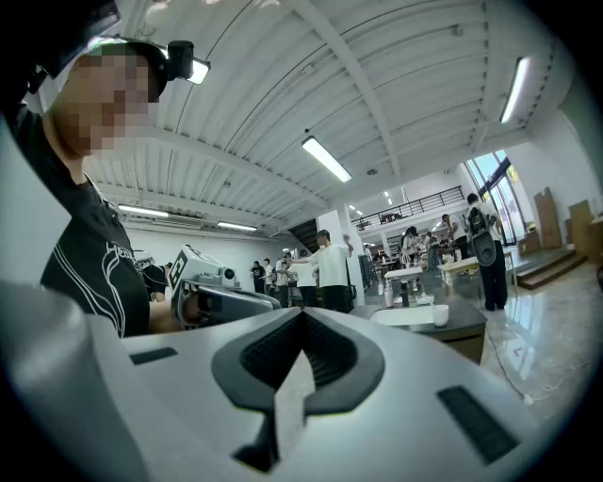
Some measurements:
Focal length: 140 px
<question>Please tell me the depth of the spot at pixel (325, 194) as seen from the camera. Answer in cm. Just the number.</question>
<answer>329.8</answer>
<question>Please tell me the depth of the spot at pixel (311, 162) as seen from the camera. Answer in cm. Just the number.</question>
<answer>216.5</answer>
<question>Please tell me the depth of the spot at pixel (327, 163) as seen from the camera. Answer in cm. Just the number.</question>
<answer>183.9</answer>
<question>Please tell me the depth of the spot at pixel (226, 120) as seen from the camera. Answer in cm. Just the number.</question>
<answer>122.4</answer>
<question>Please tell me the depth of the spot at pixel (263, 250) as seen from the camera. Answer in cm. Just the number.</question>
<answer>526.6</answer>
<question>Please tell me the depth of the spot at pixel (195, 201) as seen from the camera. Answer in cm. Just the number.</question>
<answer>263.2</answer>
